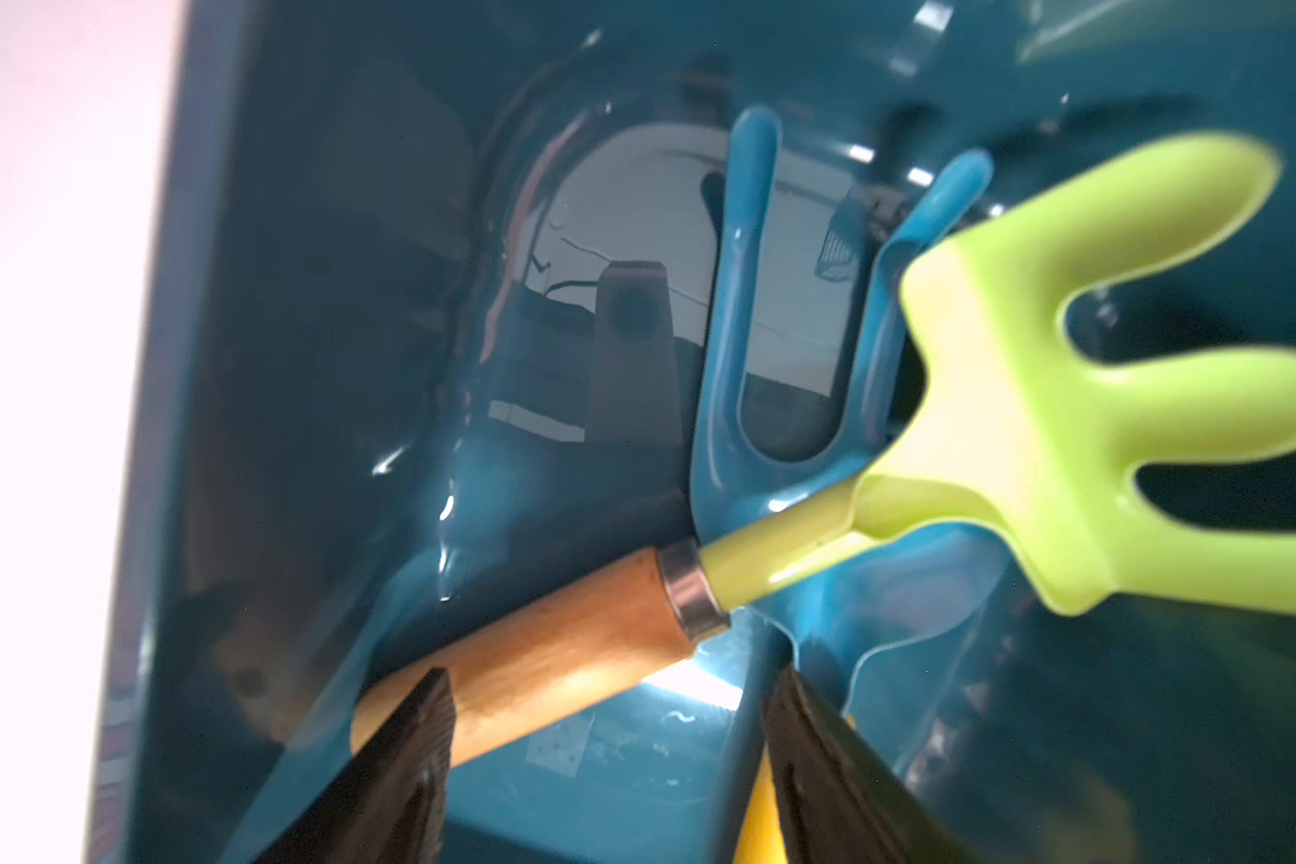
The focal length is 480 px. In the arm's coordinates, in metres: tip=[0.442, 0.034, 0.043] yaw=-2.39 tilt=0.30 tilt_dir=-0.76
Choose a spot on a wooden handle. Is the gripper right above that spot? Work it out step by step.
Wooden handle: pixel (575, 649)
Spot straight below the gripper: (610, 656)
Error right in the image ≈ -0.008 m
Error up in the image ≈ 0.002 m
Image right, in the arm's axes = (cos(yaw), sin(yaw)) = (cos(-2.39), sin(-2.39)) = (-0.731, -0.683)
Image up, in the arm's axes = (-sin(yaw), cos(yaw)) = (0.683, -0.731)
Move = error right × image right + error up × image up = -0.008 × (-0.731, -0.683) + 0.002 × (0.683, -0.731) = (0.007, 0.004) m
Goal = tip + move = (0.442, 0.034) + (0.007, 0.004) = (0.449, 0.038) m
Length of the move = √(0.007² + 0.004²) = 0.008 m
Lined up (within 0.02 m)? 0.008 < 0.02, so yes
